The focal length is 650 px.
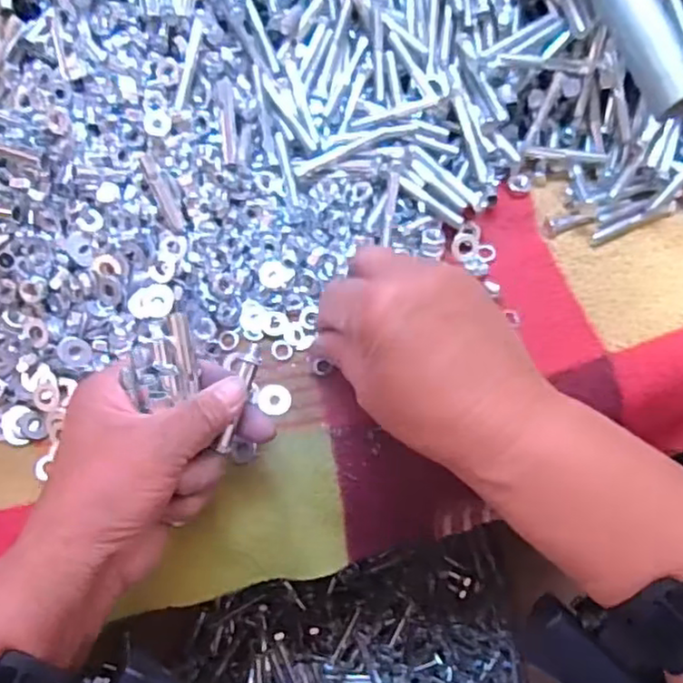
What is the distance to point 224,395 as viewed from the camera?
30.9cm

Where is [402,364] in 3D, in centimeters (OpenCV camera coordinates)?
(2.5, 1.3, 28.9)

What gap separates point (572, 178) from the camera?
0.438m

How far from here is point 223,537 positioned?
35.0 centimetres

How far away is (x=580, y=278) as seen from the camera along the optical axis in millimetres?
413

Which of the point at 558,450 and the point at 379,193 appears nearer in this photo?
the point at 558,450

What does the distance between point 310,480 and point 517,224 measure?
204 millimetres

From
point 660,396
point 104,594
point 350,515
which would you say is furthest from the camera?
point 660,396

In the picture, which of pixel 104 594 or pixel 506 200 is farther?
pixel 506 200

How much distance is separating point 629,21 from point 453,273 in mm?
184

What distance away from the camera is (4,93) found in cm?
39.2

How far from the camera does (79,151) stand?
1.255 ft

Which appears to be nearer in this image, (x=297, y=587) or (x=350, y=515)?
(x=350, y=515)

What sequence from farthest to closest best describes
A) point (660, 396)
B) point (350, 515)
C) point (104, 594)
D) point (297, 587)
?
point (297, 587) → point (660, 396) → point (350, 515) → point (104, 594)

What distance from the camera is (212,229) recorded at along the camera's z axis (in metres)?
0.387

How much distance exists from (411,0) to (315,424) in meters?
0.268

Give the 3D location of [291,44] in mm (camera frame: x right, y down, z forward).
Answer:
(-34, -174, 435)

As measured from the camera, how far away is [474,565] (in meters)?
0.580

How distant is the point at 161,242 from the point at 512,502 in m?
0.243

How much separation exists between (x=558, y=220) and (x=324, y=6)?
194 millimetres

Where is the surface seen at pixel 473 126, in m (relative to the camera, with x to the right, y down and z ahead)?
(0.075, -0.120, 0.423)

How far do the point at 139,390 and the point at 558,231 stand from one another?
270mm

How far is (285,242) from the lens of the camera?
397 millimetres
